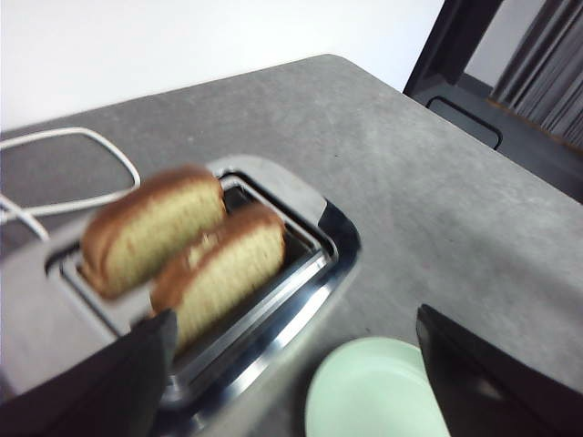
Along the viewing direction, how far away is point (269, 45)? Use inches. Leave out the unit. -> 35.3
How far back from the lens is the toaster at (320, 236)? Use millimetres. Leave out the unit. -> 329
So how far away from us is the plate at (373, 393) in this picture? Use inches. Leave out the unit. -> 17.6
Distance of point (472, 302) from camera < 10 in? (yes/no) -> No
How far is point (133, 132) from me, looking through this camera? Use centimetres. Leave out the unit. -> 64.7
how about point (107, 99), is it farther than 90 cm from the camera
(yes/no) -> No
